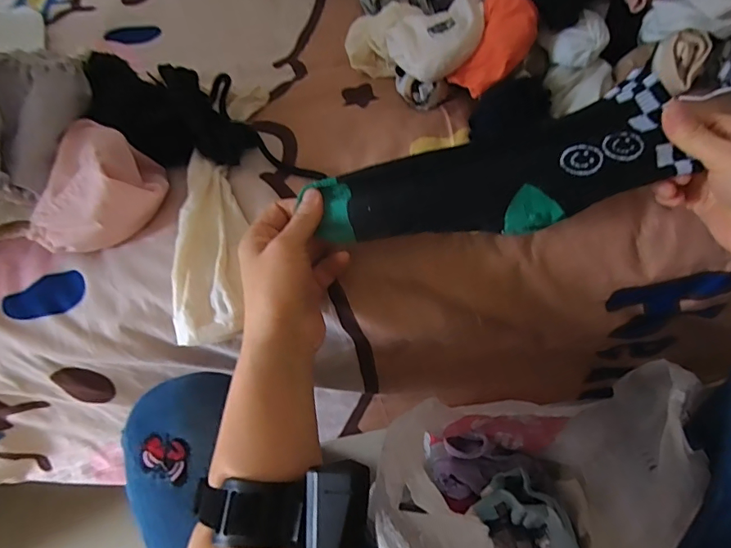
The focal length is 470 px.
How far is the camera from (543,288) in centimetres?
39.5

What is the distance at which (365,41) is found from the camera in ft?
1.614

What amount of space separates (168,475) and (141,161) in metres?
0.261

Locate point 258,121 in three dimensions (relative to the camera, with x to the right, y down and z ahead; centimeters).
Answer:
(-10.4, -15.1, 48.0)

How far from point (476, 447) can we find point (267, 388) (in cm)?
43.4

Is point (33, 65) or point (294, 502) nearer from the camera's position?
point (294, 502)

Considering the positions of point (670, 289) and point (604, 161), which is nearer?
point (604, 161)

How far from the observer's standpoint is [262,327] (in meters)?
0.319

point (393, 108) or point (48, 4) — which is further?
point (48, 4)

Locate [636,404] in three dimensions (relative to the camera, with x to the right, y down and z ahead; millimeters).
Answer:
(333, 160, 552)

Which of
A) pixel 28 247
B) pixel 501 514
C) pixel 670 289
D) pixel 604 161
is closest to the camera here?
pixel 604 161

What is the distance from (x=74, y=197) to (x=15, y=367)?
0.499 feet

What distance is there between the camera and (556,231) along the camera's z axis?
1.246 feet

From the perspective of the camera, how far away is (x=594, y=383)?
0.556 m

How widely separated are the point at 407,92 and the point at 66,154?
0.298 metres

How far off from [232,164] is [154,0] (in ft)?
1.242

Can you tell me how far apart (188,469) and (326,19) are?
0.526 meters

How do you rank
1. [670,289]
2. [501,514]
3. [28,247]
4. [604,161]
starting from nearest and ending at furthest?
[604,161], [670,289], [28,247], [501,514]

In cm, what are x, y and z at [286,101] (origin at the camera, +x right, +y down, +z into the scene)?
(-8.0, -17.8, 49.8)

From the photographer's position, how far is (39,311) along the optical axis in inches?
16.25

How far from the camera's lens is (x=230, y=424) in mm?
308

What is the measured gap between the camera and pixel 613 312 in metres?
0.414

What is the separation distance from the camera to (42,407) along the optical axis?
18.72 inches
